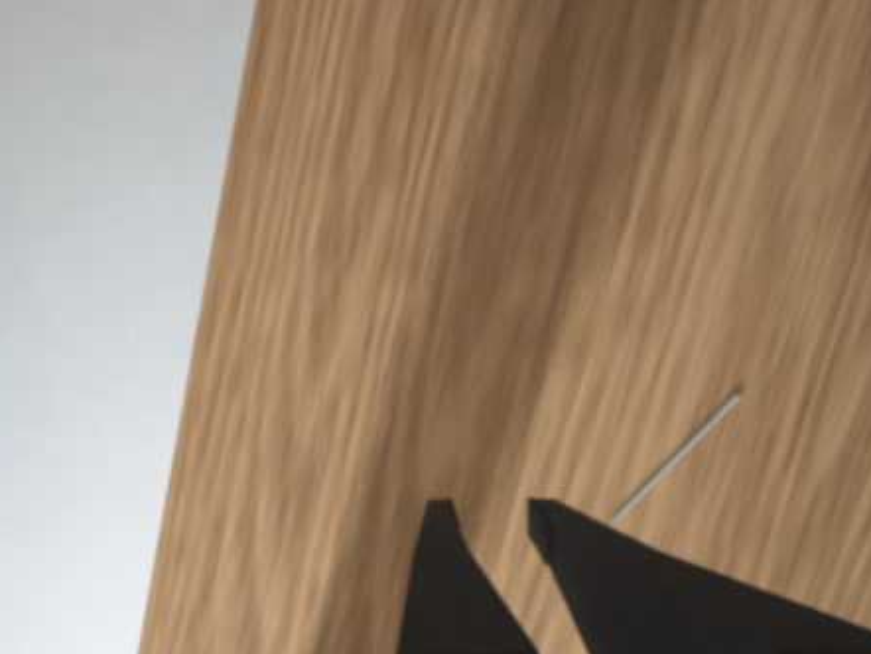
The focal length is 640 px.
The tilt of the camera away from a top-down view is 11 degrees.
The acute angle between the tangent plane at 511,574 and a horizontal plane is 0 degrees.
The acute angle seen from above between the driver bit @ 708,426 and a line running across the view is 51 degrees.
